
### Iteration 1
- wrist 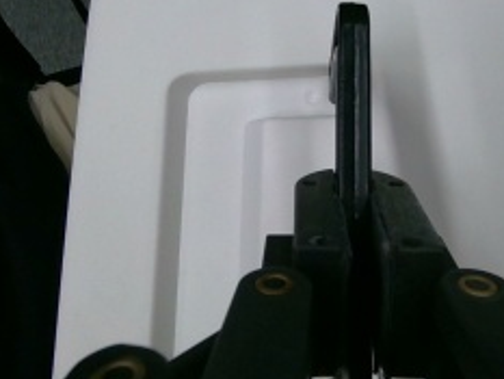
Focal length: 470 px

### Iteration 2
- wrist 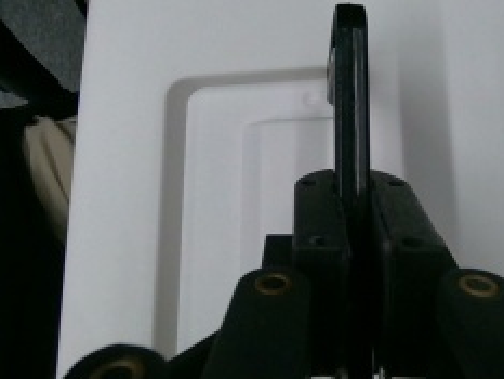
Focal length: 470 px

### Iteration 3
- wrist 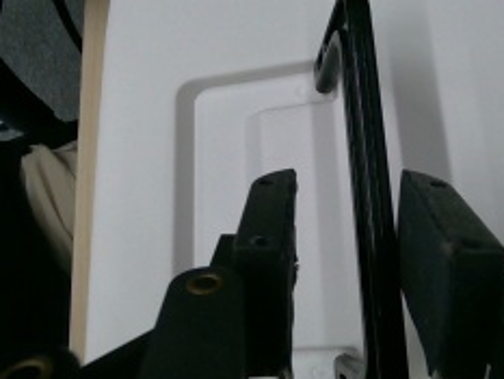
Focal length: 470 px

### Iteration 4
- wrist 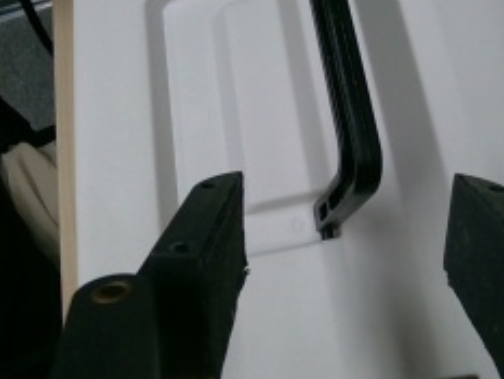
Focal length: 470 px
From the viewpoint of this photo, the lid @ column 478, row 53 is 141 mm away.
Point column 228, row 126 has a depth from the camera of 167 mm.
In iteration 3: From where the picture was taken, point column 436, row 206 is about 82 mm away.
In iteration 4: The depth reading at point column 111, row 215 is 167 mm.
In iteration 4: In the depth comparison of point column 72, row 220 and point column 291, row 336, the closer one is point column 291, row 336.
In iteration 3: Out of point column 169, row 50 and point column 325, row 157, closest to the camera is point column 325, row 157.
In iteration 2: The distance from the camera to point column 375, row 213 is 85 mm.
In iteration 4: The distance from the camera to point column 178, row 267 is 72 mm.
